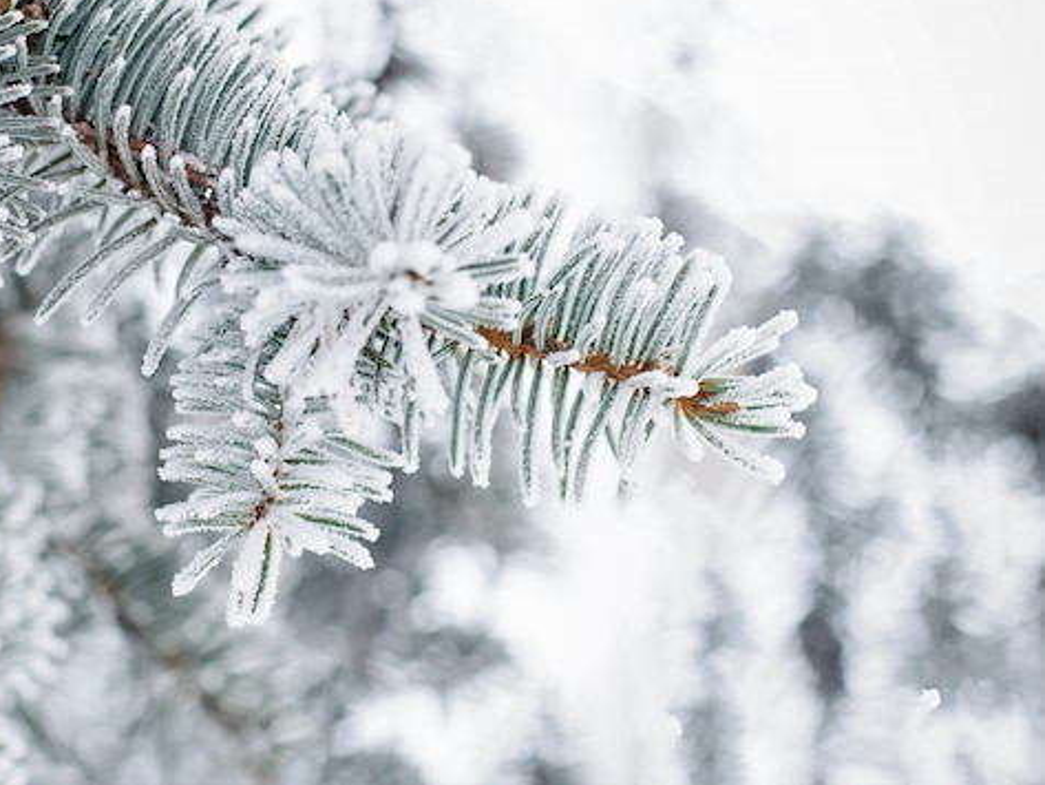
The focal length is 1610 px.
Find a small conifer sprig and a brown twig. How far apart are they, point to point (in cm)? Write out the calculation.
Small conifer sprig: pixel (264, 478), depth ≈ 30.3 cm
Brown twig: pixel (604, 368), depth ≈ 30.9 cm
Gap in the image plane ≈ 6.8 cm
Depth gap = 30.9 - 30.3 = 0.6 cm
Straight-line distance = sqrt(gap in the image plane^2 + depth gap^2) = sqrt(6.8^2 + 0.6^2) = 6.8 cm
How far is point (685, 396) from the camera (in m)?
0.306
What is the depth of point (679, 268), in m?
0.307
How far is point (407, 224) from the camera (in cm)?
27.9
